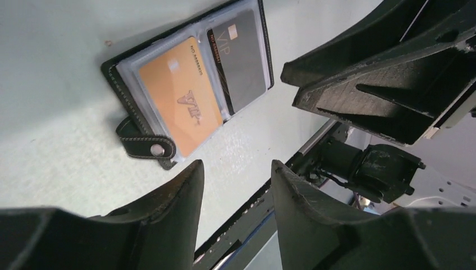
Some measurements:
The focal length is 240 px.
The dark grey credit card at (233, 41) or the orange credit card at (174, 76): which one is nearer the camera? orange credit card
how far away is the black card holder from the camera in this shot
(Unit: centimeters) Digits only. 16.6
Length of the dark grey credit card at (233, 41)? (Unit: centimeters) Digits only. 8.2
